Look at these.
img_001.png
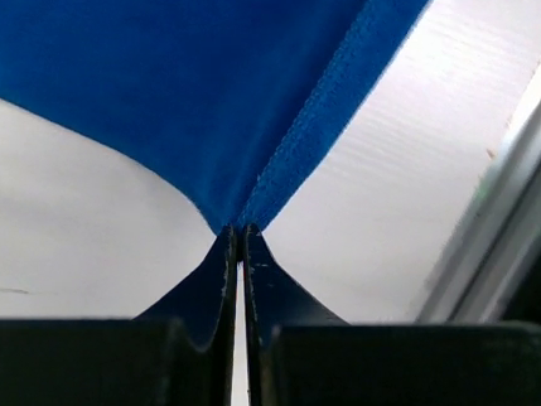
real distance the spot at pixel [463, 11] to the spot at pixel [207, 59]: 12.1 cm.
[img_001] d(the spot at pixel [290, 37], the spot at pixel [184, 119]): 6.3 cm.
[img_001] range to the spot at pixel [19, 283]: 26.2 cm.
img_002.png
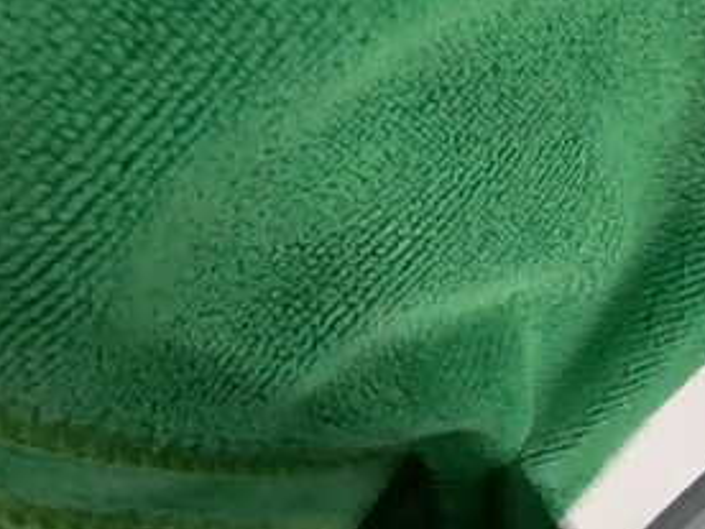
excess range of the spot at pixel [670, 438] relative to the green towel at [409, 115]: 10.6 cm.
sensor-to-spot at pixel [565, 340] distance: 13.7 cm.
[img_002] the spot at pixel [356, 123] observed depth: 9.9 cm.
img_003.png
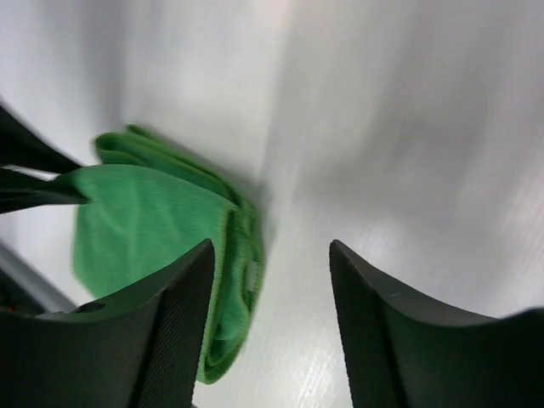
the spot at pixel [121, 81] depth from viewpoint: 25.3 cm.
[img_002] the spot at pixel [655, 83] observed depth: 11.7 cm.
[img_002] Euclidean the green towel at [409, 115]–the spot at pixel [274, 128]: 1.5 cm.
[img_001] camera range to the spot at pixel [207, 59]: 22.6 cm.
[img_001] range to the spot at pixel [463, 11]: 22.7 cm.
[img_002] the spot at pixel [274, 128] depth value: 9.4 cm.
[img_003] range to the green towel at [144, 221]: 22.0 cm.
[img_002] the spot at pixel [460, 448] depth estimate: 13.4 cm.
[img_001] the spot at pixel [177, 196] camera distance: 25.0 cm.
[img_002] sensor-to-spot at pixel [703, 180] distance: 13.0 cm.
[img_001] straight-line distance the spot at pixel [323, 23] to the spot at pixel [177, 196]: 11.0 cm.
